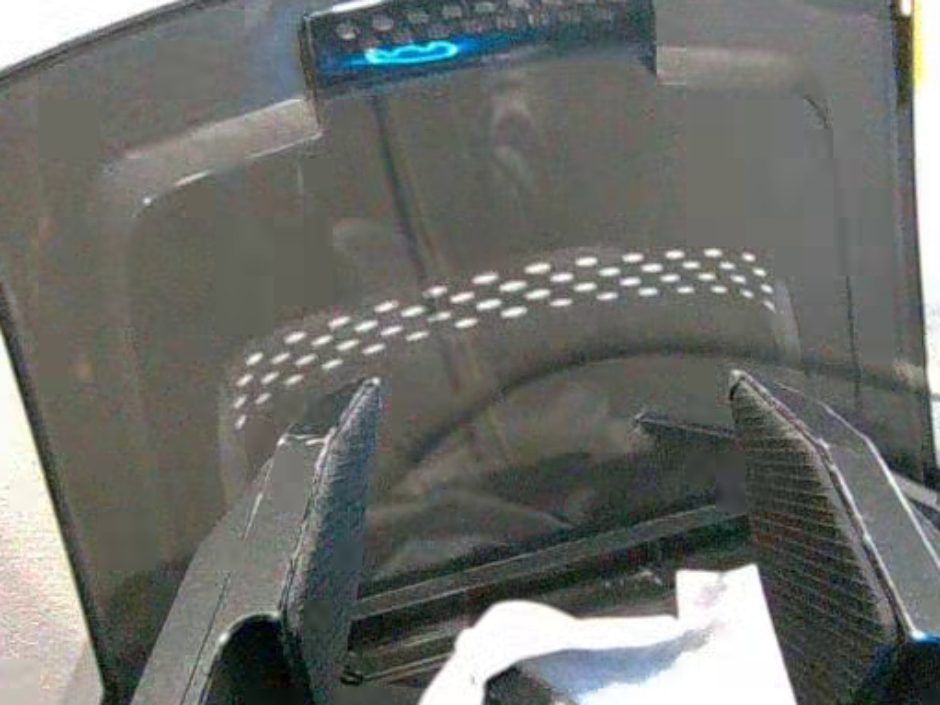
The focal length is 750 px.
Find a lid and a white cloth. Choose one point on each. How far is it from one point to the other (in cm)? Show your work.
Lid: pixel (543, 181), depth ≈ 33.9 cm
White cloth: pixel (641, 687), depth ≈ 31.0 cm
Offset in the image plane ≈ 21.8 cm
Depth offset = 33.9 - 31.0 = 2.9 cm
Straight-line distance = √(offset in the image plane² + depth offset²) = √(21.8² + 2.9²) = 22.0 cm
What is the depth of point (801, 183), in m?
0.366
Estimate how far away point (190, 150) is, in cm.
30.8
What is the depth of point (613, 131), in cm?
33.9
